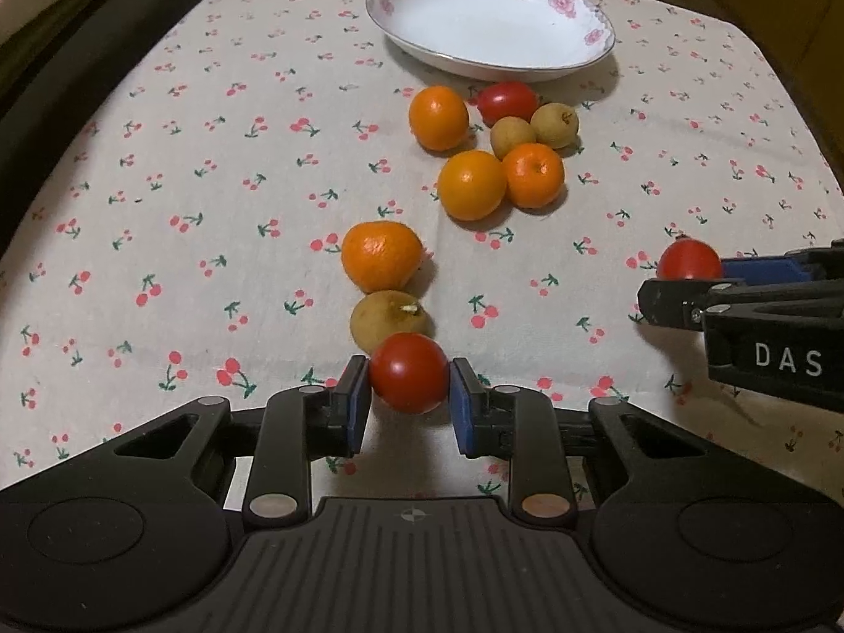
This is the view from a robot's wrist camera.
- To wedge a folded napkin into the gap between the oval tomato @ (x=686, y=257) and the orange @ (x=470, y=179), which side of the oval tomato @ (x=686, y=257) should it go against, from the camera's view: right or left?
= left
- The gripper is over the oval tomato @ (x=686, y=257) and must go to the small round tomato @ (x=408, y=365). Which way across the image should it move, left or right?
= left
